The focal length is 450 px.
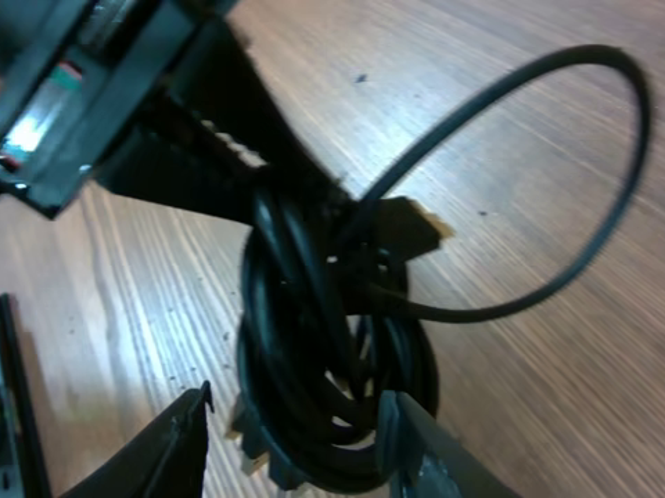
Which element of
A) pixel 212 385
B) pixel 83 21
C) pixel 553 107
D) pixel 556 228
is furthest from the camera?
pixel 212 385

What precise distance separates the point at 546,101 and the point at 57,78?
292mm

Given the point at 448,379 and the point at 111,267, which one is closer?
the point at 448,379

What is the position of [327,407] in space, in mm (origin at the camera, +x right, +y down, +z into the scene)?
(-2, 43, 122)

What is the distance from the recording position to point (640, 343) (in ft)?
0.789

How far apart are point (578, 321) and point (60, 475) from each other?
0.397 metres

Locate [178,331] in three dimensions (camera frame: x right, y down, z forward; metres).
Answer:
(-0.125, 0.066, 0.353)

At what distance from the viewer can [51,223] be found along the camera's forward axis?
465 millimetres

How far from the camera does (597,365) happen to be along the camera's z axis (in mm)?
244

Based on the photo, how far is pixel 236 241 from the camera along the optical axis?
36.0 cm

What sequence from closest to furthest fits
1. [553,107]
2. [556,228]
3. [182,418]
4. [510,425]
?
1. [182,418]
2. [510,425]
3. [556,228]
4. [553,107]

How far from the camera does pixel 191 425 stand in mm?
79

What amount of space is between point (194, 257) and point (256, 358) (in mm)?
269

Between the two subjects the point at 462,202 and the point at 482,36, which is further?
the point at 482,36

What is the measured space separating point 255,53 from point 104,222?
0.223m

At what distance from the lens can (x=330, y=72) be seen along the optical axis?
38.3 centimetres

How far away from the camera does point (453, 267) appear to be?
28.9 centimetres

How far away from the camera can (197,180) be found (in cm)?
12.5

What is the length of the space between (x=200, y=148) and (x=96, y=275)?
13.66 inches

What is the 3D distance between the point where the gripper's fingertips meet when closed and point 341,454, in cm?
3.7

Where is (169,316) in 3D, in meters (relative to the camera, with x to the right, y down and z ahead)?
(-0.134, 0.055, 0.361)

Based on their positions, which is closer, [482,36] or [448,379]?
[448,379]

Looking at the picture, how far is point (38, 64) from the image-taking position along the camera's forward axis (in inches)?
3.96

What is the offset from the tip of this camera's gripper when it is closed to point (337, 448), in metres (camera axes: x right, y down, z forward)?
(0.009, 0.020, 0.029)

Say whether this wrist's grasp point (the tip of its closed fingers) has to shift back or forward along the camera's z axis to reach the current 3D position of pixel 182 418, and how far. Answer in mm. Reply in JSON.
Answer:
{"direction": "back", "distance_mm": 19}

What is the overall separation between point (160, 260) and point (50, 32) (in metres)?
0.306

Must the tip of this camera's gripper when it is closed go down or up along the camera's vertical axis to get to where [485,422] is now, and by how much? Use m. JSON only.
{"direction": "down", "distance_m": 0.061}
